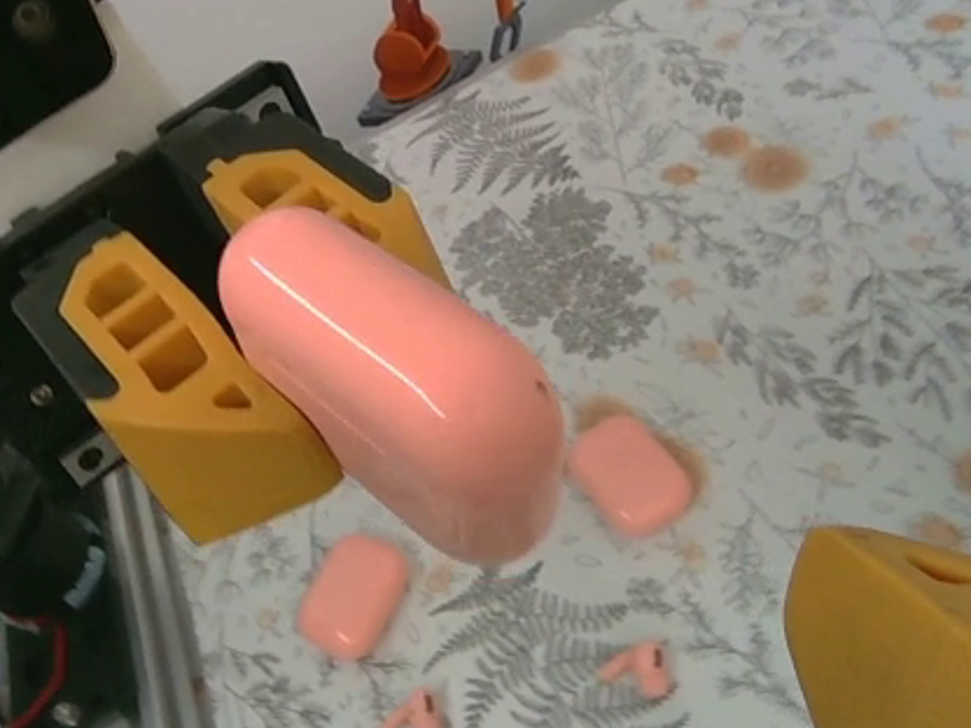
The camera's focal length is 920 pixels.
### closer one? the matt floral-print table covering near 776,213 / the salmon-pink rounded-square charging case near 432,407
the salmon-pink rounded-square charging case

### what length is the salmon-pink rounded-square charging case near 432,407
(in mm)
~59mm

